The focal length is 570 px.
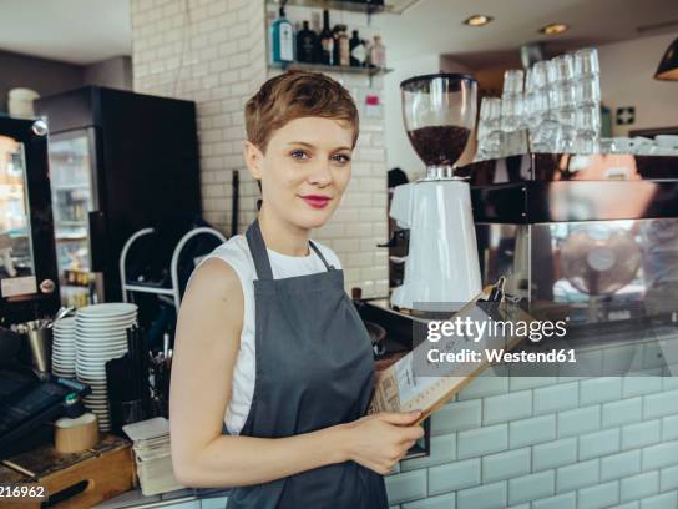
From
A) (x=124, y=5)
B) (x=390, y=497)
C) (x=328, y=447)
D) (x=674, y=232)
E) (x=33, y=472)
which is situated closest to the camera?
(x=328, y=447)

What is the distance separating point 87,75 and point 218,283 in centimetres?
793

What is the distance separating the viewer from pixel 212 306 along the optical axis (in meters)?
0.98

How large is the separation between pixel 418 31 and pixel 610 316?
4.88 m

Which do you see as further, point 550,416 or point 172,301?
point 172,301

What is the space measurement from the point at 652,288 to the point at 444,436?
3.27ft

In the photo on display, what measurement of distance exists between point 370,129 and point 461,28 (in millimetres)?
2880

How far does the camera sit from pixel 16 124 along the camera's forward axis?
7.48ft

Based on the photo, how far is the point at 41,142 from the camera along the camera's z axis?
7.90 ft

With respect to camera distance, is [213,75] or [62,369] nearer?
[62,369]

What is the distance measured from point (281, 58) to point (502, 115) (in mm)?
1804

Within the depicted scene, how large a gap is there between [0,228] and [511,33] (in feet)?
17.2

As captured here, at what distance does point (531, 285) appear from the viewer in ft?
5.86

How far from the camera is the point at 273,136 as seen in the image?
1075 millimetres

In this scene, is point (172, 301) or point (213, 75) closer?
point (172, 301)

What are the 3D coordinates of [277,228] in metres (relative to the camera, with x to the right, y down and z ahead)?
(-0.12, -0.05, 1.15)

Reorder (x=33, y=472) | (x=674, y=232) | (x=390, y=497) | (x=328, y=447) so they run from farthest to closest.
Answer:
(x=674, y=232) > (x=390, y=497) > (x=33, y=472) > (x=328, y=447)

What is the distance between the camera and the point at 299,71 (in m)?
1.13

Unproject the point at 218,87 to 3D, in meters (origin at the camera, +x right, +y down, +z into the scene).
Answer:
(-0.85, -1.18, 4.05)

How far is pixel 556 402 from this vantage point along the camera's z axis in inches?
67.4

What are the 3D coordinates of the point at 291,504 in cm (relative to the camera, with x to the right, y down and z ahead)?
(-9, 49, 112)

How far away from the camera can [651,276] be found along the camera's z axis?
6.58 ft

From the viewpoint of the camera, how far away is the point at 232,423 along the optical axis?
3.55 ft
